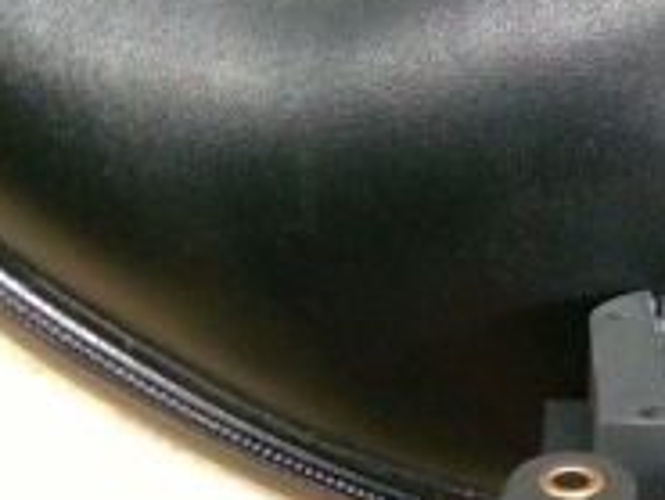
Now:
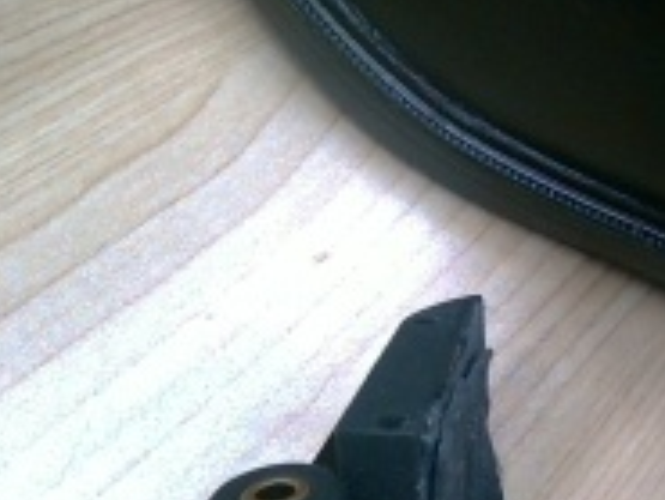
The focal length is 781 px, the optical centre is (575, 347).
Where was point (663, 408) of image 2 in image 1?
out of view
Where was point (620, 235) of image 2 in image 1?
out of view
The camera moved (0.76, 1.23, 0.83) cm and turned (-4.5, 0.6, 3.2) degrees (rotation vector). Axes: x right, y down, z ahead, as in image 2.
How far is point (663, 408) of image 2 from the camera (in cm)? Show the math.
Same point in image 1: out of view, so can't triangulate
Estimated depth: about 13.8 cm
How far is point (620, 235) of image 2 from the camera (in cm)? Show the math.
Same point in image 1: out of view, so can't triangulate
Estimated depth: about 11.4 cm
